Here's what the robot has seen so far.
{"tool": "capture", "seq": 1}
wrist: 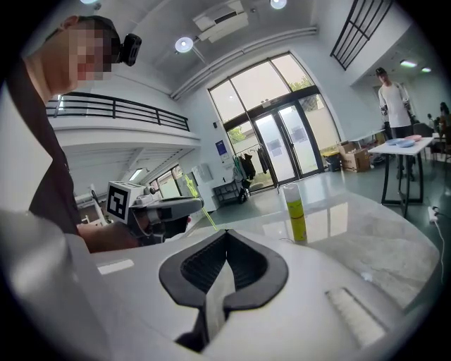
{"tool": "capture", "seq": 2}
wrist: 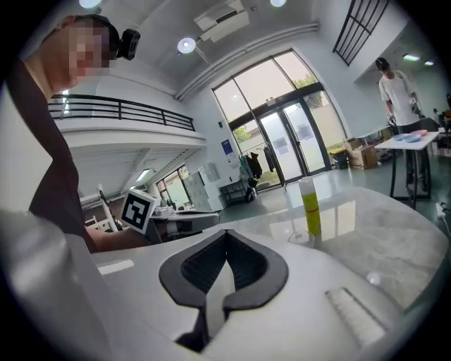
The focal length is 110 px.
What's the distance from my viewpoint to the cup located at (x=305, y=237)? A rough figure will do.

27 centimeters

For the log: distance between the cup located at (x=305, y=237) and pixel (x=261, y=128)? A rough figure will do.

347 centimeters

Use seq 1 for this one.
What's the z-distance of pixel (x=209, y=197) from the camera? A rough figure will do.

342 centimeters

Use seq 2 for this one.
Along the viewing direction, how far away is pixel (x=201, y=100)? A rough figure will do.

347 centimeters

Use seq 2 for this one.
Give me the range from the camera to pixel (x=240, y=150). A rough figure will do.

346 centimeters

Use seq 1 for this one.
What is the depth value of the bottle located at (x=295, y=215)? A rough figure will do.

34 centimeters

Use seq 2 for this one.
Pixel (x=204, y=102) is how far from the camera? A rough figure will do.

345 centimeters

